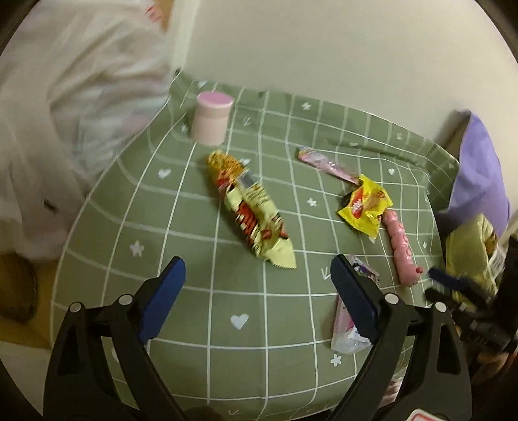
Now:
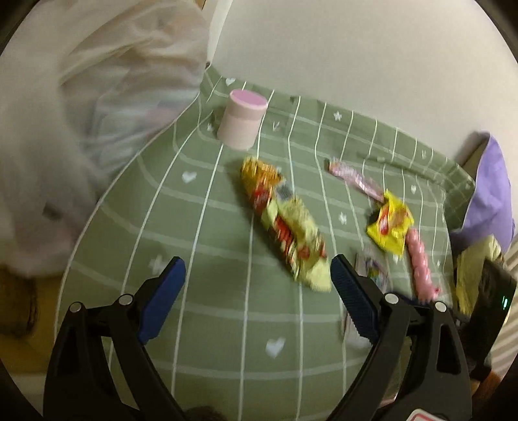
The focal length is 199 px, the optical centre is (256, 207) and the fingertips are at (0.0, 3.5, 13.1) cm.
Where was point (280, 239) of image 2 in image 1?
[242, 221]
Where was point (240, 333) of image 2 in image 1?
[207, 305]
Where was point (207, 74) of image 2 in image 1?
[179, 80]
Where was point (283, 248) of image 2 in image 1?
[244, 230]
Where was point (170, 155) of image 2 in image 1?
[147, 155]
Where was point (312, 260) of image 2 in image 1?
[274, 240]
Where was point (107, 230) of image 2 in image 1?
[94, 222]
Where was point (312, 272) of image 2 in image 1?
[273, 250]
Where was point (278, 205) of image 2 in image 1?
[242, 193]
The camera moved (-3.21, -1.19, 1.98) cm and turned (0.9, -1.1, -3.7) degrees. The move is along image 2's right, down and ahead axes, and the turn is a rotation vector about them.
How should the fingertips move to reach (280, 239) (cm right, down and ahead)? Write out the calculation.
Match in image 1: (242, 221)
Lens distortion: small
With the camera's turn undone = (242, 221) rotated by (-0.9, 1.1, 3.7) degrees = (245, 223)
Shift in x = 245 − 280 = -35 px
Pixels from centre = 245 − 256 = -11 px
Depth = (focal length × move right − pixels from centre × move ahead) / shift = (199 × (-3.21) − (-11) × 1.98) / (-35) = (-638.79 − (-21.78)) / (-35) = -617.01 / (-35) = 17.6 cm
Right of the camera = (x − centre x) × depth / focal length = (280 − 256) × 17.6 / 199 = 2.1 cm
Down from the camera = (y − centre y) × depth / focal length = (239 − 207) × 17.6 / 199 = 2.8 cm
From the fingertips = (right, down, depth) − fingertips = (2.1, 2.8, 17.6) − (0.0, 3.5, 13.1) = (2.1, -0.7, 4.5) cm
Would closing now pinch that exact spot? no
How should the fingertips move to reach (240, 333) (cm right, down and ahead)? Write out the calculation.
Match in image 1: (207, 305)
Lens distortion: too large to triangulate
Estimated depth ≈ 12.7 cm
Right of the camera ≈ -1.2 cm
Down from the camera ≈ 9.5 cm
From the fingertips = (right, down, depth) − fingertips = (-1.2, 9.5, 12.7) − (0.0, 3.5, 13.1) = (-1.2, 6.0, -0.4) cm
Would closing now pinch that exact spot? no
